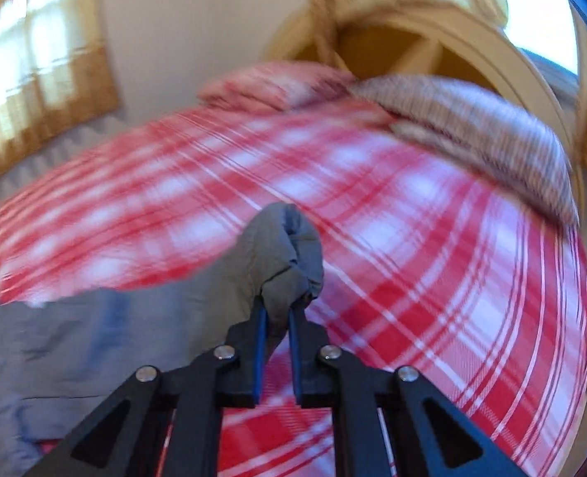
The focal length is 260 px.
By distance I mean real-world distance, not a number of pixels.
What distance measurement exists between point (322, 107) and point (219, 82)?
49.9cm

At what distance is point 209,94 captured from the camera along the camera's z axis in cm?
95.7

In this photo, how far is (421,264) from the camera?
10.10 inches

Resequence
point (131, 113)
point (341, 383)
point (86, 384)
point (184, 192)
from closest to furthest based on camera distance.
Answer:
point (341, 383), point (86, 384), point (184, 192), point (131, 113)

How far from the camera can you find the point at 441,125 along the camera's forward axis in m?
0.447

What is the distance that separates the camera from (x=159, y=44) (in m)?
1.317

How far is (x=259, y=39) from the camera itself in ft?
4.284

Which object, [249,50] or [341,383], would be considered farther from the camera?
[249,50]

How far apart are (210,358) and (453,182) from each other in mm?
466

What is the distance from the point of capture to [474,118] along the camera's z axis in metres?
0.382

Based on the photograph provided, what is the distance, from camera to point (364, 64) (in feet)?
2.792

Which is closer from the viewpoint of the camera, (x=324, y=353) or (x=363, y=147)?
(x=324, y=353)

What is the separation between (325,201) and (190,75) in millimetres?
2023

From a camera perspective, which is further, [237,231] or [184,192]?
[184,192]

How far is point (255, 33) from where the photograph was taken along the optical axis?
1.306 m

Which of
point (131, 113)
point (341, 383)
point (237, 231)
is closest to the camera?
point (341, 383)

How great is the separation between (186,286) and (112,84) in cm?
201.8

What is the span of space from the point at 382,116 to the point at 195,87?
173.5cm

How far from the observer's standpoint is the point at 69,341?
157 millimetres

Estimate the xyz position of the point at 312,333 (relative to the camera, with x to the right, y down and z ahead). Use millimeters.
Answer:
(8, 35, 90)

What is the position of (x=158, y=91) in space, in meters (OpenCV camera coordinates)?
(-1.062, -1.197, 1.556)

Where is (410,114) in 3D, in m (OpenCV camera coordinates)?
(0.285, -0.295, 0.504)

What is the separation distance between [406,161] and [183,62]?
78.93 inches
